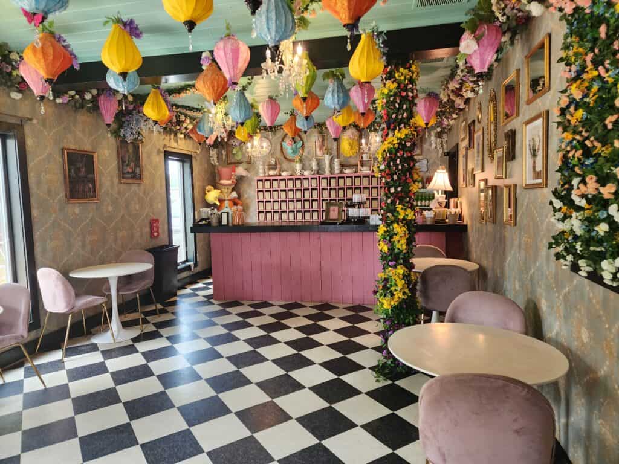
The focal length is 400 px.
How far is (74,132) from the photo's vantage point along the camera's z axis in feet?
15.6

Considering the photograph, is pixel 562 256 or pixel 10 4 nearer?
pixel 562 256

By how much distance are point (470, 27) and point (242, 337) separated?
3539 millimetres

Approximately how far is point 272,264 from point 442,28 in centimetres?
367

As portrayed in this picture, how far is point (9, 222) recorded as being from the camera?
4043 mm

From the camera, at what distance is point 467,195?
525cm

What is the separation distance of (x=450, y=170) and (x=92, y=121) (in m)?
5.75

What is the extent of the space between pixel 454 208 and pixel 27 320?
5.41 metres

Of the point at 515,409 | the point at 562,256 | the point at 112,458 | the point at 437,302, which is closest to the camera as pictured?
the point at 515,409

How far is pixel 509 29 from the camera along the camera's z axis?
9.37 ft

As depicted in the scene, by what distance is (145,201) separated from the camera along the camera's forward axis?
6.13 m

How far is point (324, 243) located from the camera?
561 centimetres

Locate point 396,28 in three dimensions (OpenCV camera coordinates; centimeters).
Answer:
(76, -178, 348)

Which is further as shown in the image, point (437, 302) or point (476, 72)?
point (437, 302)

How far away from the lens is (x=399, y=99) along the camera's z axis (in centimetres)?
338

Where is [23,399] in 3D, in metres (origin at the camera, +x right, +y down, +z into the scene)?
(-2.24, 1.31, 3.13)

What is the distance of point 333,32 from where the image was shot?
3.64 metres

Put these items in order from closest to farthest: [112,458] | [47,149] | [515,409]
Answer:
[515,409], [112,458], [47,149]

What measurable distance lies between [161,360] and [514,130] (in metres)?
3.66

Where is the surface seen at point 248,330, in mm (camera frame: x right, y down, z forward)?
(-707, 1132, 4598)

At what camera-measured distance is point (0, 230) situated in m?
4.02

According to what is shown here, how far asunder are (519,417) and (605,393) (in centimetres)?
76
